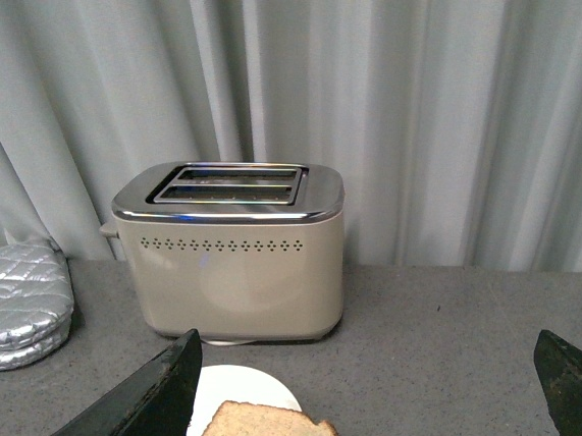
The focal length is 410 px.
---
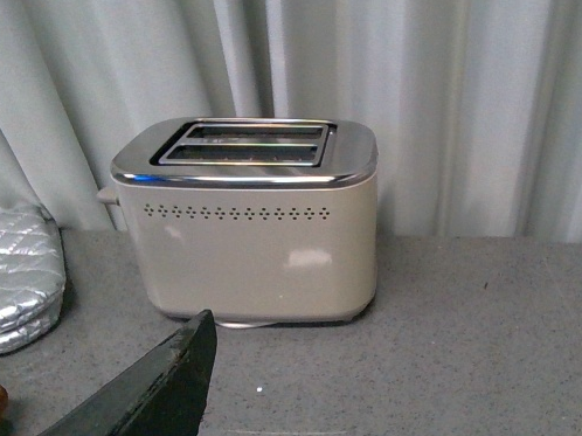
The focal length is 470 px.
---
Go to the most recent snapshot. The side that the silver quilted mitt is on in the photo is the left.
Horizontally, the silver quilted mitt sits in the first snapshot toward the left.
